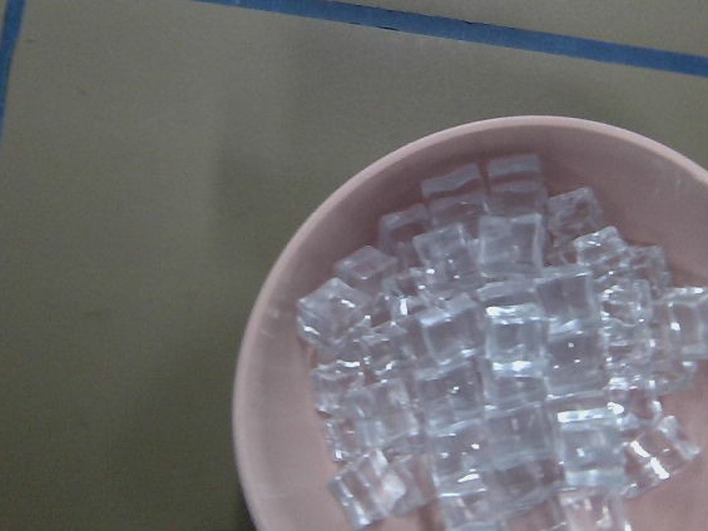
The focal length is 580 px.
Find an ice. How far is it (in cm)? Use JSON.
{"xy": [367, 487], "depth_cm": 24.9}
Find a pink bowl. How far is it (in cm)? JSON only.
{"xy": [659, 198], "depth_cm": 22.4}
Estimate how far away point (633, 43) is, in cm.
29.3
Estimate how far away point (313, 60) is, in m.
0.295
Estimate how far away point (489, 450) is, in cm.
24.1
